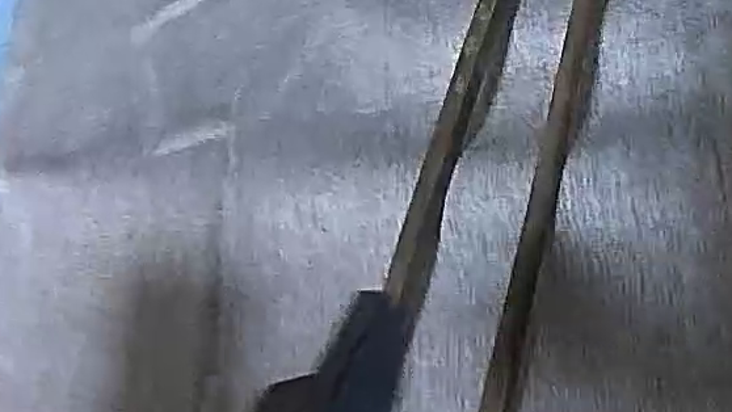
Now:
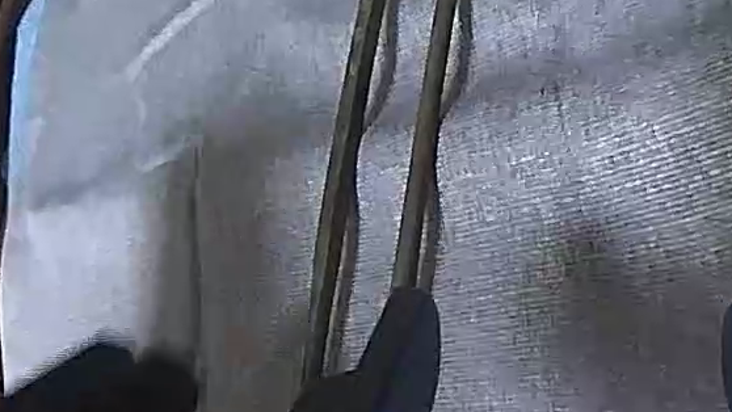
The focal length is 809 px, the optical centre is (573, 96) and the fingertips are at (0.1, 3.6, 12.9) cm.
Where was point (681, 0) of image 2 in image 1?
out of view
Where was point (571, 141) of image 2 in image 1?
[727, 199]
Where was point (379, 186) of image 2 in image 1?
[477, 220]
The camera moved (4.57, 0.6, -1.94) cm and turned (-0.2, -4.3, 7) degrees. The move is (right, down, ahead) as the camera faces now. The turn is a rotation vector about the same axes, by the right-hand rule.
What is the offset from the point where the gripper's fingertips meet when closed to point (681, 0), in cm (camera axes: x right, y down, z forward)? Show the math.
Match in image 1: out of view, so can't triangulate
Estimated depth ≈ 17.6 cm
Right of the camera = (x - centre x) · depth / focal length = (681 - 573) · 17.6 / 809 = 2.3 cm
Down from the camera = (y - centre y) · depth / focal length = (0 - 96) · 17.6 / 809 = -2.1 cm
From the fingertips = (right, down, depth) - fingertips = (2.3, -2.1, 17.6) - (0.1, 3.6, 12.9) = (2.2, -5.7, 4.7) cm
Between the fingers? no
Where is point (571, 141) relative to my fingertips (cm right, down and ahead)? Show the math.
Match in image 1: (727, 199)
Lens distortion: small
Without the rotation = (727, 199) rotated by (0.2, 4.3, -7) degrees = (802, 174)
Parallax in x = 802 - 571 = 231 px
Pixels from centre = 802 - 573 = 229 px
Depth = (focal length · move right - pixels from centre · move ahead) / parallax = (809 · 4.57 - 229 · (-1.94)) / 231 = (3697.13 - (-444.26)) / 231 = 4141.39 / 231 = 17.9 cm
Right of the camera = (x - centre x) · depth / focal length = (571 - 573) · 17.9 / 809 = 0.0 cm
Down from the camera = (y - centre y) · depth / focal length = (141 - 96) · 17.9 / 809 = 1.0 cm
From the fingertips = (right, down, depth) - fingertips = (0.0, 1.0, 17.9) - (0.1, 3.6, 12.9) = (-0.1, -2.6, 5.0) cm
Between the fingers? no
